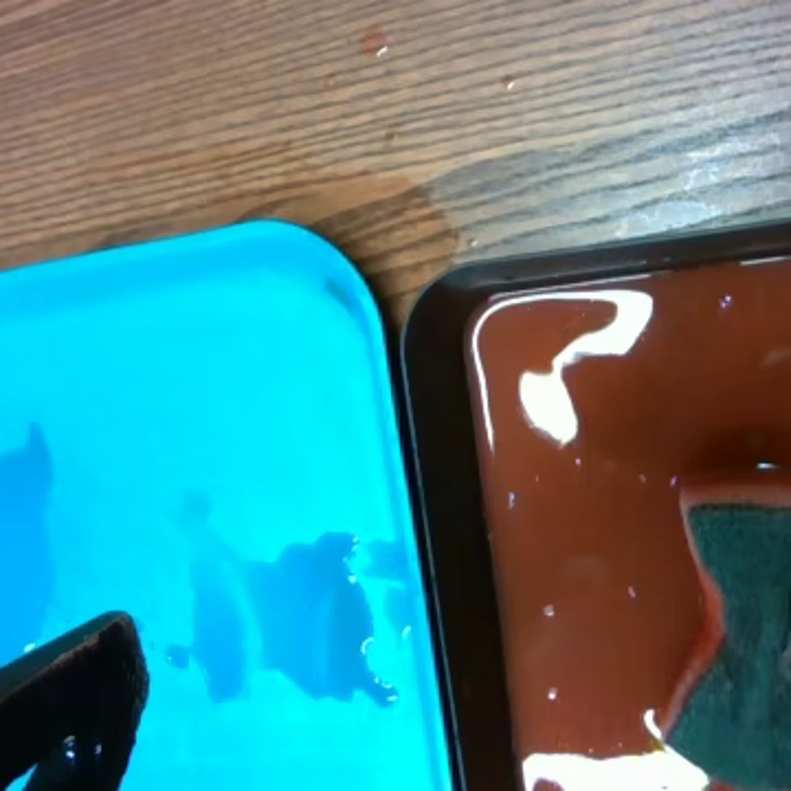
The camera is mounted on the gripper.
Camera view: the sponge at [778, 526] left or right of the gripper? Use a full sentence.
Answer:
From the hand's current position, the sponge at [778, 526] is to the right.
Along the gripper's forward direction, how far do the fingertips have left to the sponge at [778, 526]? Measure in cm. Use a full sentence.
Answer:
Looking down the gripper's axis, the fingertips are behind the sponge at [778, 526] by 9.6 centimetres.
